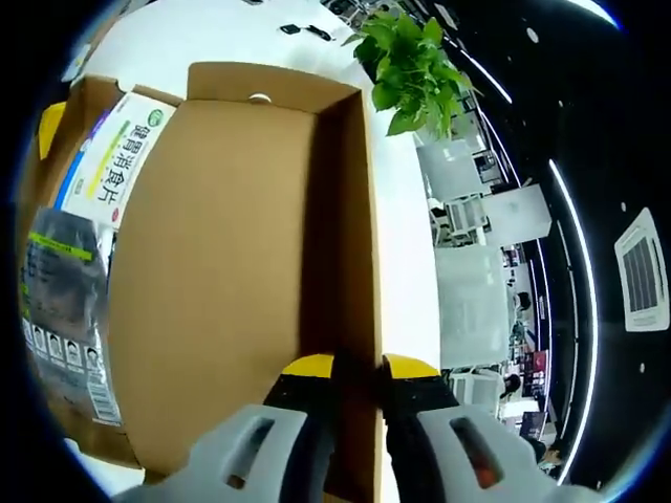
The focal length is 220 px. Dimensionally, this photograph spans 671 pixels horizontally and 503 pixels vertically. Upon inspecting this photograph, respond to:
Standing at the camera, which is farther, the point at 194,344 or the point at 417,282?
the point at 417,282

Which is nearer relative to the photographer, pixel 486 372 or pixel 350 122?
pixel 350 122

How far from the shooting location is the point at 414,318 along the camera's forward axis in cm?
55.2

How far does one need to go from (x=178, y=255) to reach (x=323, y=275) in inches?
3.38

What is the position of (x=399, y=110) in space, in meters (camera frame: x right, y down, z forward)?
(0.102, -0.312, 0.394)

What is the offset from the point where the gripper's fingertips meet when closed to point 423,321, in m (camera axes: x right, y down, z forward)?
(0.191, 0.133, 0.466)

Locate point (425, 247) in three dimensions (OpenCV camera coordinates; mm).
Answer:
(241, -26, 709)

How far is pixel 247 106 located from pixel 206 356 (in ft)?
0.597

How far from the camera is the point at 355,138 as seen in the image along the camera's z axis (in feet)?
0.470

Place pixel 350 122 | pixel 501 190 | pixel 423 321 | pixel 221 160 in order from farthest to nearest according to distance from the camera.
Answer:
pixel 501 190, pixel 423 321, pixel 350 122, pixel 221 160

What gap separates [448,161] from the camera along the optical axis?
1403mm

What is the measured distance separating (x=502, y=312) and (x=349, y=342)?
31.24 inches

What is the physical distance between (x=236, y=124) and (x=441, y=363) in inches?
33.59

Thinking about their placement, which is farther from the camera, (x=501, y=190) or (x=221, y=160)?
(x=501, y=190)

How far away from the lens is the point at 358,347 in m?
0.108

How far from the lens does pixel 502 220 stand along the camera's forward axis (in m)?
4.163

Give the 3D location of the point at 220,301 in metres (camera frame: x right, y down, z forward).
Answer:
(-0.068, 0.023, 0.098)

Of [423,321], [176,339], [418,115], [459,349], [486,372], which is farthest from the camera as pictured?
[486,372]

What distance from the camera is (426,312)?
0.621 metres

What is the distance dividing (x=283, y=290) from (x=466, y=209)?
10.048 ft

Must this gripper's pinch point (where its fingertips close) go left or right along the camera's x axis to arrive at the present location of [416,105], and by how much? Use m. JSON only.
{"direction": "right", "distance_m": 0.124}

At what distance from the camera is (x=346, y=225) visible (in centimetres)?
13.4

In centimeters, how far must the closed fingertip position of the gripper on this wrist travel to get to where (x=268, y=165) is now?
13.3

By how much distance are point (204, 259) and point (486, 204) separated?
216.72 inches

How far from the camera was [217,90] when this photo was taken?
0.116 m

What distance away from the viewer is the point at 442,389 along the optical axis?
0.224 ft

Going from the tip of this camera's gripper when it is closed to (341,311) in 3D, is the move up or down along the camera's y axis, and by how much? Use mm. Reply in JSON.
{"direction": "up", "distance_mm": 23}
